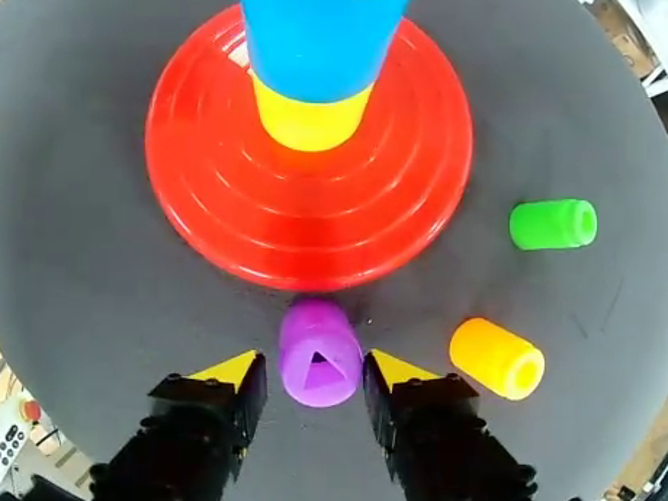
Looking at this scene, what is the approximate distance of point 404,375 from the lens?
0.282 feet

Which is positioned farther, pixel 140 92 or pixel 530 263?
pixel 530 263

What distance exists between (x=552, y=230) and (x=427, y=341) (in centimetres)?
9.3

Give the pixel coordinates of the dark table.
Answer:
(54, 196)

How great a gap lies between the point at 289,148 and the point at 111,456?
0.819ft

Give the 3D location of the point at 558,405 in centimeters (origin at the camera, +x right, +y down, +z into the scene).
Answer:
(18.7, 13.0, 18.0)

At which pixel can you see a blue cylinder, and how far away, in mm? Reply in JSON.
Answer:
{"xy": [314, 37], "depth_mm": 54}

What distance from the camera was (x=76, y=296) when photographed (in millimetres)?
140

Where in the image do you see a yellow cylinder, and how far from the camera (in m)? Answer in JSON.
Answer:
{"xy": [305, 116], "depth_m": 0.097}

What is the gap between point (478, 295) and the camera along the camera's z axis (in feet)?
0.542

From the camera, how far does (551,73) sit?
169mm

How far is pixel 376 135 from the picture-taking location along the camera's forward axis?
13.2 cm

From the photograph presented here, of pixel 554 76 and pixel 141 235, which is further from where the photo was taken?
pixel 554 76

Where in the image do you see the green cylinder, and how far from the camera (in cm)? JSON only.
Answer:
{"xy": [554, 222], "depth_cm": 12.9}

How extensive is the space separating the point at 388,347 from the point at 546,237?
0.106m

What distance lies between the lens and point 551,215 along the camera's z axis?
13.1cm

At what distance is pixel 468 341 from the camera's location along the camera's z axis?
0.491ft

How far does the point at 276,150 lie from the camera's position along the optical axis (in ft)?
0.418

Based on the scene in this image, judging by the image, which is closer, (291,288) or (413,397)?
(413,397)

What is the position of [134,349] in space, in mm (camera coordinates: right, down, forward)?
(-116, 59, 145)

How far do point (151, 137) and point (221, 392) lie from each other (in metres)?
0.121

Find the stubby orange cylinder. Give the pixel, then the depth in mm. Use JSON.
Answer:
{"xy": [497, 356], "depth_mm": 123}
